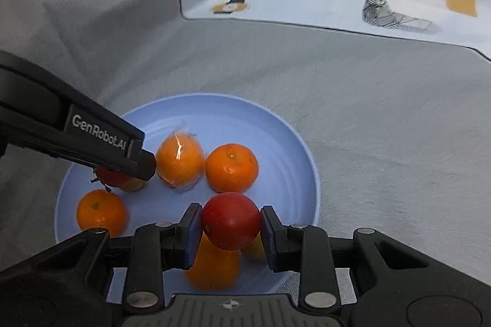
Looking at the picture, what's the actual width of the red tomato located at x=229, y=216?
My estimate is 2.5 cm.
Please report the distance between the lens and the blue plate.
21.2 cm.
